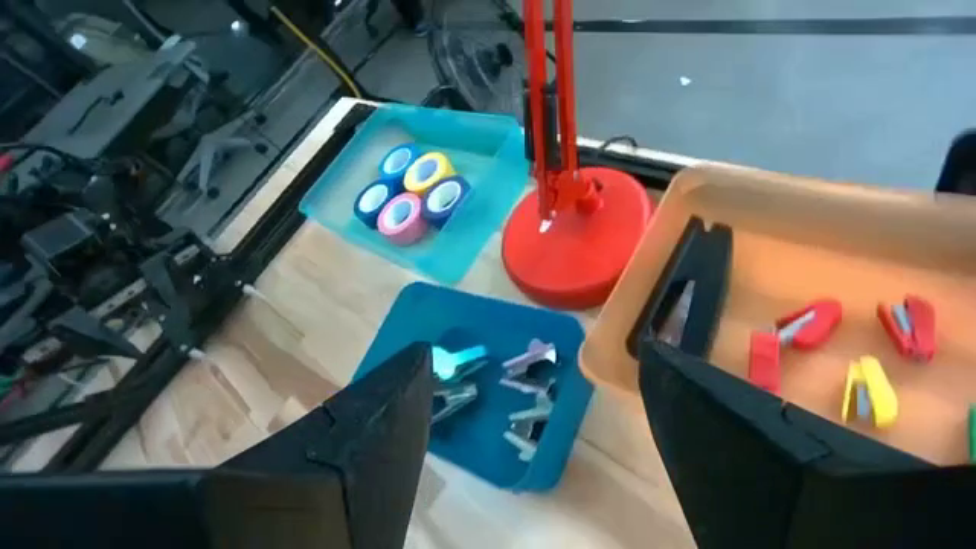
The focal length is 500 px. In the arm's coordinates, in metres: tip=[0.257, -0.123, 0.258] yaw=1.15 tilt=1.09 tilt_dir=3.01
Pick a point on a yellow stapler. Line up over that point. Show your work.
Yellow stapler: at (870, 389)
Going straight down, the gripper lands at: (728, 544)
Error right in the image ≈ 0.102 m
Error up in the image ≈ 0.072 m
Image right, in the arm's axes = (cos(yaw), sin(yaw)) = (cos(1.15), sin(1.15)) = (0.408, 0.913)
Image up, in the arm's axes = (-sin(yaw), cos(yaw)) = (-0.913, 0.408)
Move = error right * image right + error up * image up = 0.102 * (0.408, 0.913) + 0.072 * (-0.913, 0.408) = (-0.024, 0.123) m
New position = tip + move = (0.257, -0.123) + (-0.024, 0.123) = (0.233, 0.000) m
Distance to move = sqrt((-0.024)^2 + 0.123^2) = 0.125 m
Lined up before the move (within 0.02 m)? 0.125 >= 0.02, so no
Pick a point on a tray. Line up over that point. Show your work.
Tray: at (862, 244)
Going straight down, the gripper lands at: (728, 544)
Error right in the image ≈ 0.138 m
Error up in the image ≈ 0.177 m
Image right, in the arm's axes = (cos(yaw), sin(yaw)) = (cos(1.15), sin(1.15)) = (0.408, 0.913)
Image up, in the arm's axes = (-sin(yaw), cos(yaw)) = (-0.913, 0.408)
Move = error right * image right + error up * image up = 0.138 * (0.408, 0.913) + 0.177 * (-0.913, 0.408) = (-0.105, 0.198) m
New position = tip + move = (0.257, -0.123) + (-0.105, 0.198) = (0.152, 0.075) m
Distance to move = sqrt((-0.105)^2 + 0.198^2) = 0.224 m
Lined up before the move (within 0.02 m)? 0.224 >= 0.02, so no
